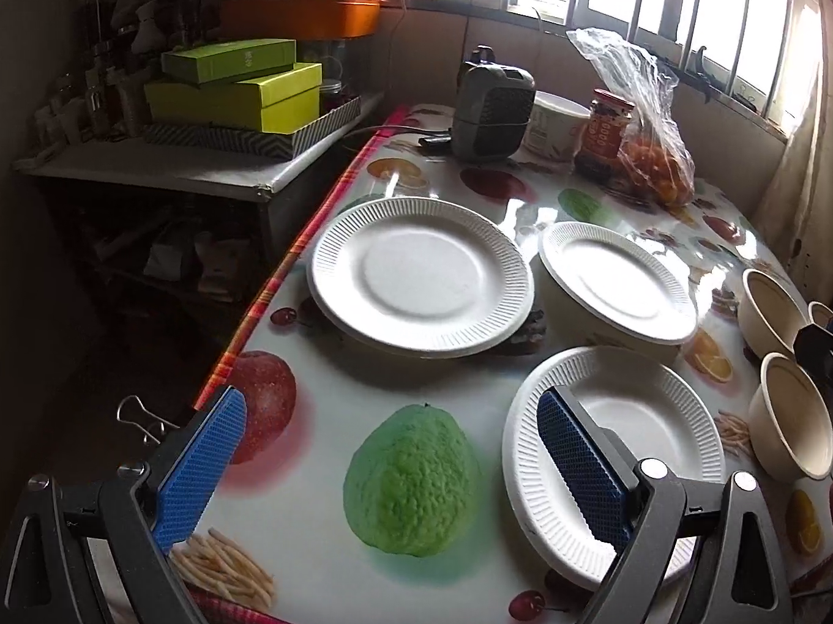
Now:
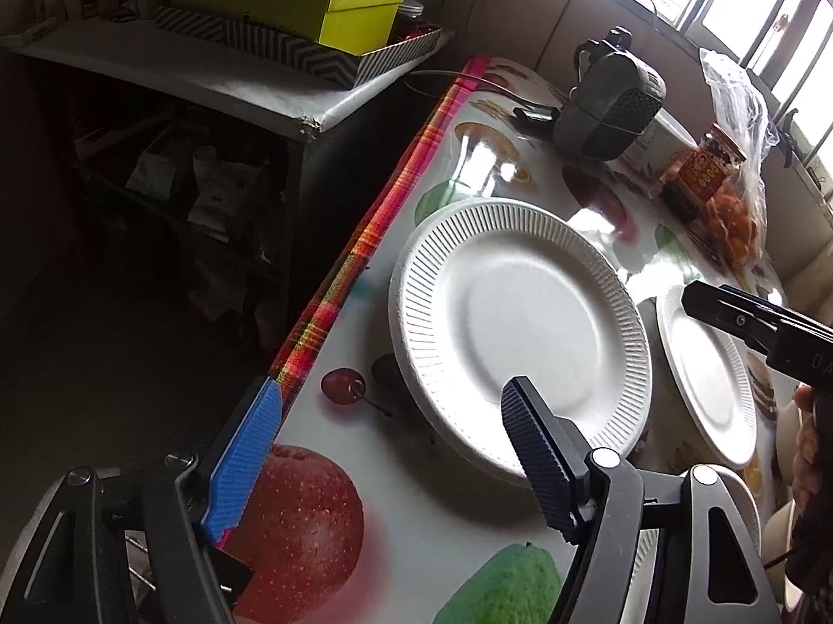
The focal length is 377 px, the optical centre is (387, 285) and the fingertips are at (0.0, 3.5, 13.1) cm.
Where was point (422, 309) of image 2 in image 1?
[328, 267]
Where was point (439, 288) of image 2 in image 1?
[342, 256]
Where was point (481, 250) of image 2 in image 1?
[375, 231]
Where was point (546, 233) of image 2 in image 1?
[426, 211]
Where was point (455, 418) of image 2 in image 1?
[357, 324]
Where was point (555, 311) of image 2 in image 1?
[438, 257]
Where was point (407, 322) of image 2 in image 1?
[317, 277]
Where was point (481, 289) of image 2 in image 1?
[375, 252]
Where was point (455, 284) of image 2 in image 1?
[354, 252]
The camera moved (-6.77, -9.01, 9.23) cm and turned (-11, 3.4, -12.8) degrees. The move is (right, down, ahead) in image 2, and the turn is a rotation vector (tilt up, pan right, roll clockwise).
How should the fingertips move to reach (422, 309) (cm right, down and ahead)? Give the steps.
Match in image 1: (328, 267)
Lens distortion: small
Corrected for the turn = (328, 267) rotated by (11, -3.4, 12.8) degrees = (317, 177)
Parallax in y = 177 − 309 = -132 px
Pixels from centre = 177 − 285 = -108 px
Depth = (focal length × move down − pixels from centre × move ahead) ÷ parallax = (377 × (-9.01) − (-108) × 9.23) ÷ (-132) = (-3396.77 − (-996.84)) ÷ (-132) = -2399.93 ÷ (-132) = 18.2 cm
Right of the camera = (x − centre x) × depth ÷ focal length = (422 − 387) × 18.2 ÷ 377 = 1.7 cm
Down from the camera = (y − centre y) × depth ÷ focal length = (309 − 285) × 18.2 ÷ 377 = 1.2 cm
Offset = (right, down, depth) − fingertips = (1.7, 1.2, 18.2) − (0.0, 3.5, 13.1) = (1.7, -2.3, 5.1) cm
If I closed now, would that point be between the fingertips? no
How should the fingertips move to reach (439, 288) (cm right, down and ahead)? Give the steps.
Match in image 1: (342, 256)
Lens distortion: small
Corrected for the turn = (342, 256) rotated by (11, -3.4, 12.8) degrees = (333, 169)
Parallax in y = 169 − 288 = -119 px
Pixels from centre = 169 − 285 = -116 px
Depth = (focal length × move down − pixels from centre × move ahead) ÷ parallax = (377 × (-9.01) − (-116) × 9.23) ÷ (-119) = (-3396.77 − (-1070.68)) ÷ (-119) = -2326.09 ÷ (-119) = 19.5 cm
Right of the camera = (x − centre x) × depth ÷ focal length = (439 − 387) × 19.5 ÷ 377 = 2.7 cm
Down from the camera = (y − centre y) × depth ÷ focal length = (288 − 285) × 19.5 ÷ 377 = 0.2 cm
Offset = (right, down, depth) − fingertips = (2.7, 0.2, 19.5) − (0.0, 3.5, 13.1) = (2.7, -3.3, 6.4) cm
If I closed now, would that point be between the fingertips? no
